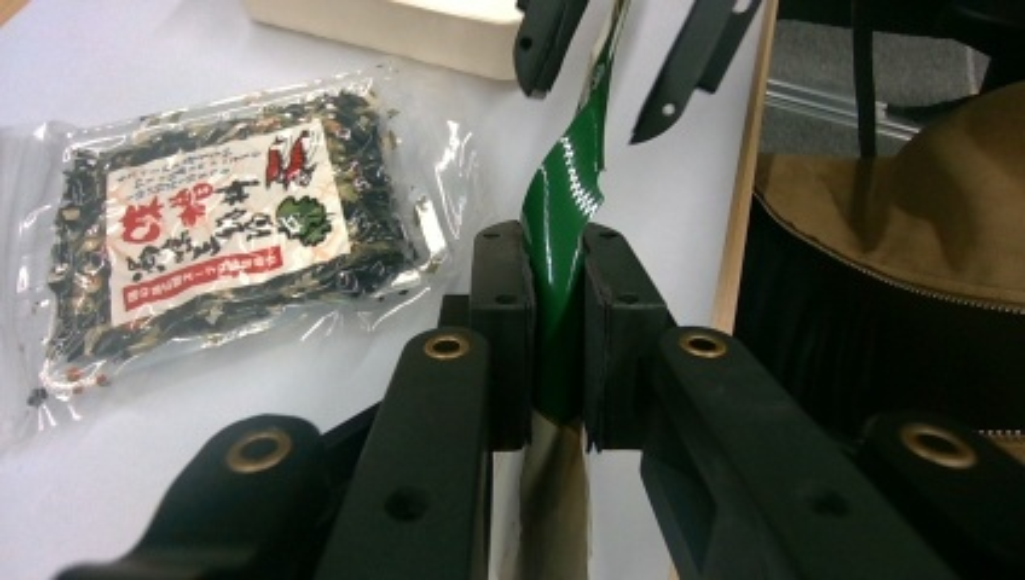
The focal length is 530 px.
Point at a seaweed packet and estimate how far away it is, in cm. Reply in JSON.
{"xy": [240, 211], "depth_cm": 27.5}
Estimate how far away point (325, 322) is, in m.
0.267
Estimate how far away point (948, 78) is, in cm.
132.4
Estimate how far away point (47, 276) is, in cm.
26.3
